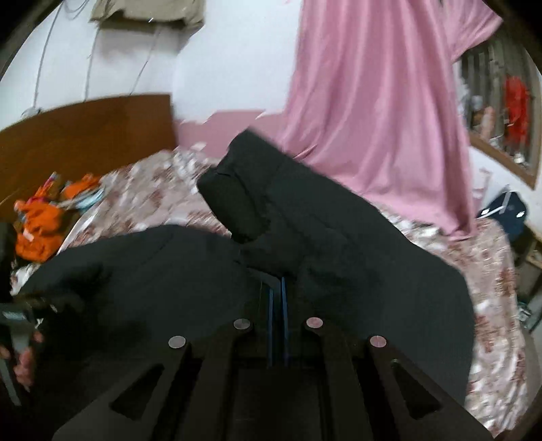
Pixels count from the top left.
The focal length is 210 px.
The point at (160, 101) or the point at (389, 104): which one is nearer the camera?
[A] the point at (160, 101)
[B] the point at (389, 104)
B

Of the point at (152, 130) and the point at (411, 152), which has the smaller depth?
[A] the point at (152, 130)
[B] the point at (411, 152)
B

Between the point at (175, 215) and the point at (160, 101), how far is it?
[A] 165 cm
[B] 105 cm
B

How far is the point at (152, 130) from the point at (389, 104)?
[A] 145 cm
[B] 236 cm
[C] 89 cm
A

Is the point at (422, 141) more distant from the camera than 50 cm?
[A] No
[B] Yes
B

